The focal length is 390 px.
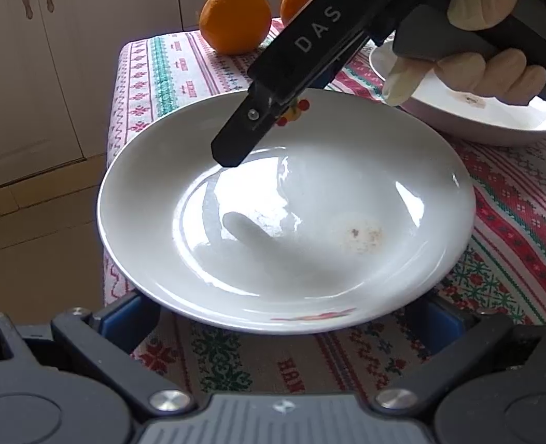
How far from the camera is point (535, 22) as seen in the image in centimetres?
13.6

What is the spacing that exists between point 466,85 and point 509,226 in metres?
0.08

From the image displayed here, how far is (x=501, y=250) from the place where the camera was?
0.582 ft

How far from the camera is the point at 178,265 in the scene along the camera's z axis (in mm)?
160

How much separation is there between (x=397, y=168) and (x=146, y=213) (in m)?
0.13

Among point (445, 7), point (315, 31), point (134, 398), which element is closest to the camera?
point (134, 398)

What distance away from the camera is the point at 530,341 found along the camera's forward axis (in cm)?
7.9

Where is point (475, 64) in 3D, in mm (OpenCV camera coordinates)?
(97, -74, 155)

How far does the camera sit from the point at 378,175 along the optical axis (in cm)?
20.4

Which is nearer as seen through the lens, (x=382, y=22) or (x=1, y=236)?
(x=382, y=22)

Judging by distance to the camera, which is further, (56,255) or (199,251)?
(56,255)

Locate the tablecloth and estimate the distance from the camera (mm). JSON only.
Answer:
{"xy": [521, 210], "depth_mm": 198}

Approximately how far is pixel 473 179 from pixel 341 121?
3.63 inches

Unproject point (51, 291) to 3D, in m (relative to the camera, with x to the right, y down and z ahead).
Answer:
(-0.565, 0.186, 0.861)

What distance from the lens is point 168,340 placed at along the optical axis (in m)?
0.15

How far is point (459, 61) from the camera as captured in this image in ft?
0.52

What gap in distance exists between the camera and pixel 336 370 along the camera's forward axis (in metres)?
0.14

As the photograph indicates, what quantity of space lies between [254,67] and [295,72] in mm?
16
